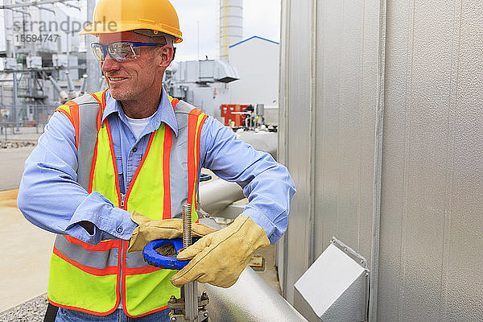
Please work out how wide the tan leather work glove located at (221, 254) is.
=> around 0.11 m
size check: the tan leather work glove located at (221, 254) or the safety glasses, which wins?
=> the tan leather work glove
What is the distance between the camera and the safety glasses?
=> around 1.68 m
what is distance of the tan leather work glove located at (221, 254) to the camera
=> around 1.40 m
